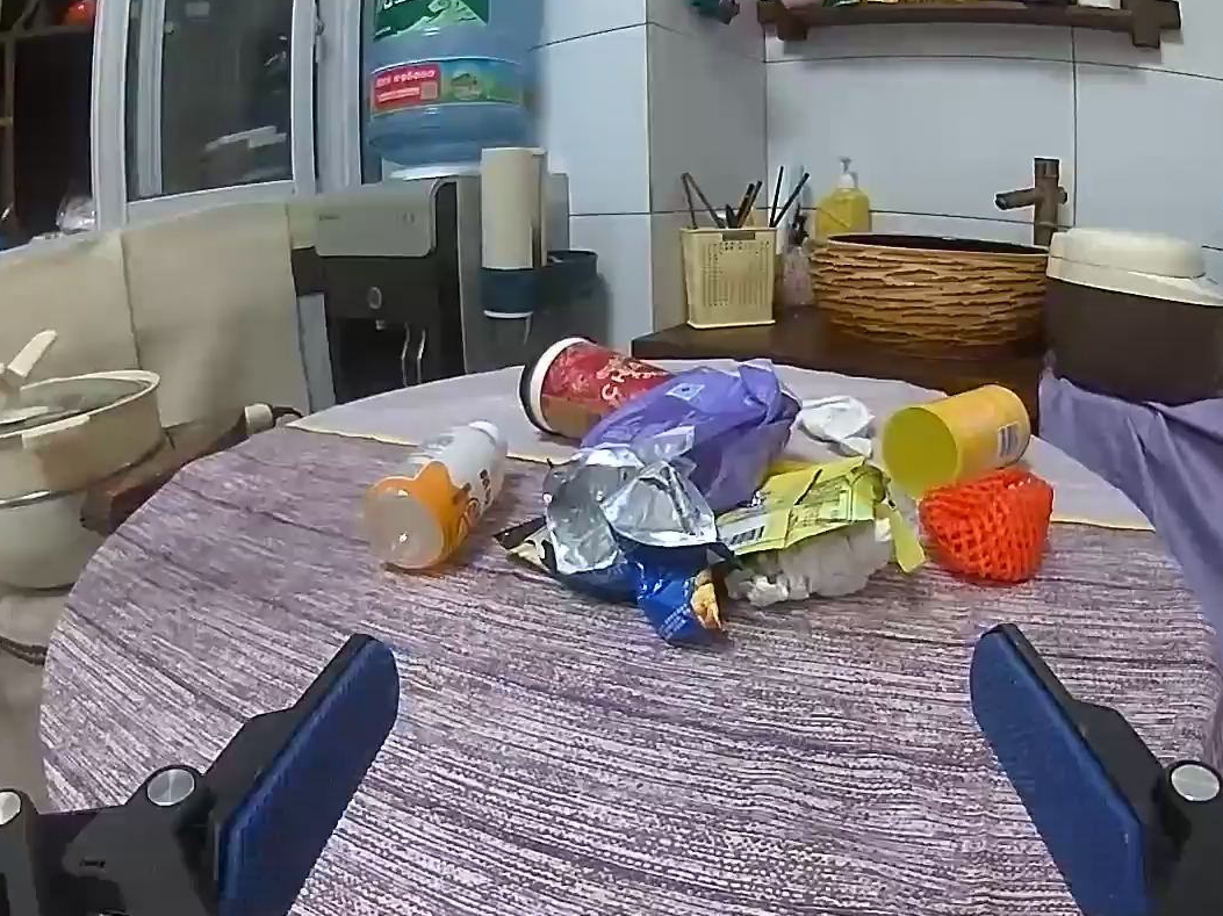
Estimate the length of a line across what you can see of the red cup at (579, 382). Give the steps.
Physical span ≈ 9.8 cm
Opposite edges: (527, 418), (623, 352)
Apparent span = √((623 − 527)² + (418 − 352)²) = 116 px
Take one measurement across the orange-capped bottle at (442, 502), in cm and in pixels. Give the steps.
Physical span ≈ 5.7 cm
Opposite edges: (411, 458), (468, 538)
Apparent span = √((468 − 411)² + (538 − 458)²) = 98 px
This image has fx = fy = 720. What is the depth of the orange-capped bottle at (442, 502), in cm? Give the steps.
Distance from the camera = focal length × physical span ÷ apparent span = 720 × 5.7 ÷ 98 = 41.9 cm
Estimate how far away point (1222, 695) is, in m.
0.269
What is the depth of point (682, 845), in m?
0.218
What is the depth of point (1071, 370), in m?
0.747
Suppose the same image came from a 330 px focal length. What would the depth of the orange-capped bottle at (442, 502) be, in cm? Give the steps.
Distance from the camera = focal length × physical span ÷ apparent span = 330 × 5.7 ÷ 98 = 19.2 cm
